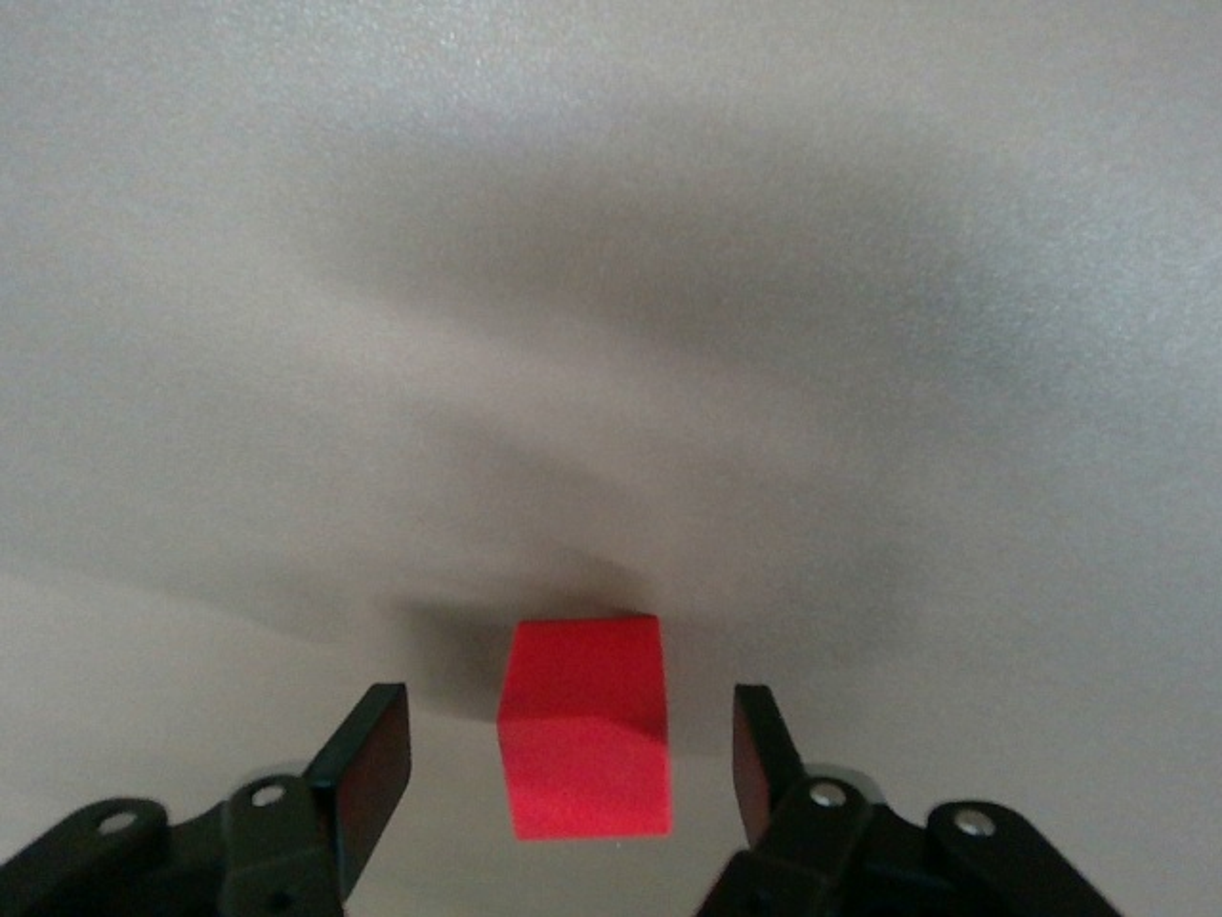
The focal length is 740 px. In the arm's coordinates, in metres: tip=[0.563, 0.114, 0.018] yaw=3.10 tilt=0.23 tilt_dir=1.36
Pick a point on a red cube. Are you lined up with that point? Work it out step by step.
Red cube: pixel (587, 726)
Spot straight below the gripper: (570, 746)
Error right in the image ≈ 0.005 m
Error up in the image ≈ 0.016 m
Image right, in the arm's axes = (cos(yaw), sin(yaw)) = (cos(3.10), sin(3.10)) = (-0.999, 0.042)
Image up, in the arm's axes = (-sin(yaw), cos(yaw)) = (-0.042, -0.999)
Move = error right × image right + error up × image up = 0.005 × (-0.999, 0.042) + 0.016 × (-0.042, -0.999) = (-0.006, -0.016) m
Target = tip + move = (0.563, 0.114) + (-0.006, -0.016) = (0.557, 0.098) m
Length of the move = √((-0.006)² + (-0.016)²) = 0.017 m
Lined up (within 0.02 m)? 0.017 < 0.02, so yes
